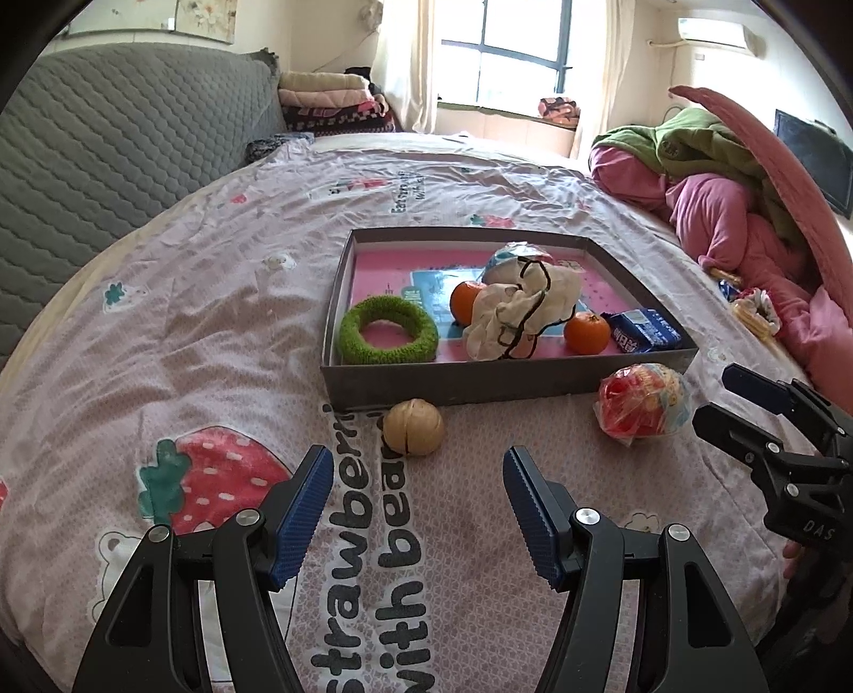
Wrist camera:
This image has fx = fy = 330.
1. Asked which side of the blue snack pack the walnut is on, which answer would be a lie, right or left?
right
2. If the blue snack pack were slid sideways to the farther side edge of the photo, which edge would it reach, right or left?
left
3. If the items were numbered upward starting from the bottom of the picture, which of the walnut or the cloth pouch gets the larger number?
the cloth pouch
